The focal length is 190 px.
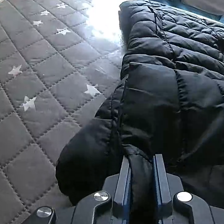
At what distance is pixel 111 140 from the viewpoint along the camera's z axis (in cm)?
16.4

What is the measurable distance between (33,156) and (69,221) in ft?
0.56

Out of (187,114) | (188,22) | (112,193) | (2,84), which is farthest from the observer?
(188,22)

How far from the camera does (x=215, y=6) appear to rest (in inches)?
69.48

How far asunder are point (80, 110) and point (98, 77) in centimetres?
7.3

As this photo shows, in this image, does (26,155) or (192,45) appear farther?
(192,45)

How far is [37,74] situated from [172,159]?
0.817 ft

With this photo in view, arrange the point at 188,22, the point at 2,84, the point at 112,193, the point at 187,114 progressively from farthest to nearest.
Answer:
1. the point at 188,22
2. the point at 2,84
3. the point at 187,114
4. the point at 112,193

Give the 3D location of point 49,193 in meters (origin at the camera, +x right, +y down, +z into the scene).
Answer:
(-0.076, 0.093, 0.196)

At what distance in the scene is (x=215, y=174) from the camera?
144mm

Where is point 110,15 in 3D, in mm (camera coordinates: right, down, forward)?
(-12, -247, 443)

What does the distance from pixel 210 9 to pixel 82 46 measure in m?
2.19

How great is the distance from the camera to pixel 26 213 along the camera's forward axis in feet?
0.58

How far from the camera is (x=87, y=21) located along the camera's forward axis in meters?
0.41

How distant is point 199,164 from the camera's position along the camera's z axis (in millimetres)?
151

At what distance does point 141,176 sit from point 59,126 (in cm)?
16.3

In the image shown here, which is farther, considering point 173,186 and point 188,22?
point 188,22

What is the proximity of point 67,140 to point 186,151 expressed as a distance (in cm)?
14.9

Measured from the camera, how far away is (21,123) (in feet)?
0.79

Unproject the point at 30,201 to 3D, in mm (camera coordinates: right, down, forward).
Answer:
(-98, 102, 186)

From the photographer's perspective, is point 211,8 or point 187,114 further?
point 211,8

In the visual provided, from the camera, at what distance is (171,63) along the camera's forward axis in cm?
27.9

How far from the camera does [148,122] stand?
16.2 cm
